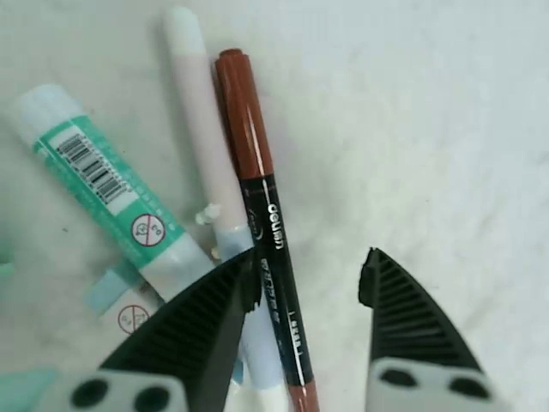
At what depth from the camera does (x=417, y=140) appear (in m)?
0.153

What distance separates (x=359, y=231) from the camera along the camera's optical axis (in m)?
0.156

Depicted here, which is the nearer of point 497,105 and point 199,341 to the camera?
point 199,341

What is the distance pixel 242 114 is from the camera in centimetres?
12.9

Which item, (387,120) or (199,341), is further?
(387,120)

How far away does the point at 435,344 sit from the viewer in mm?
88

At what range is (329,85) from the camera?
148mm

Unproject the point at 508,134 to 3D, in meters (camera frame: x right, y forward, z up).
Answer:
(0.090, 0.155, 0.029)

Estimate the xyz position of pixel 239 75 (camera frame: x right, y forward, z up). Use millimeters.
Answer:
(-14, 128, 43)

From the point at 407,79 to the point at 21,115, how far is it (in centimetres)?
13.4

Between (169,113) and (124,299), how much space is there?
0.069m

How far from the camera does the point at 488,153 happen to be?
0.509ft

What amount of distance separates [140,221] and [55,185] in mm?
49

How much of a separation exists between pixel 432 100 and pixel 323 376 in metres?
0.121

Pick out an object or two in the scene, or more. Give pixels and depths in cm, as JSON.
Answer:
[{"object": "slim brown pen", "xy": [254, 180], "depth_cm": 13.2}]

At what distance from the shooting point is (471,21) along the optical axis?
148 mm

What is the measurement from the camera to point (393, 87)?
149 mm
